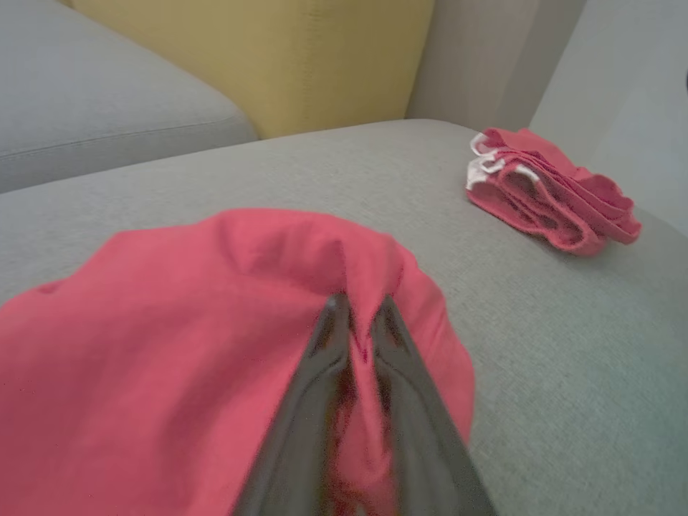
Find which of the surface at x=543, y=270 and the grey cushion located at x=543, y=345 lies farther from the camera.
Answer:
That would be the surface at x=543, y=270.
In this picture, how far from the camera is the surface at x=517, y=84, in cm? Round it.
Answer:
The camera is 65 cm from the surface at x=517, y=84.
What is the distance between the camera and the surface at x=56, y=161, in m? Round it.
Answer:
Approximately 0.40 m.
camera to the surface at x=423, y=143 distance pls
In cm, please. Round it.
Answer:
The camera is 46 cm from the surface at x=423, y=143.
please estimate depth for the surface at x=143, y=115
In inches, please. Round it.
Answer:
Maybe 18 in.
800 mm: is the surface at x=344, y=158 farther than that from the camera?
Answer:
no
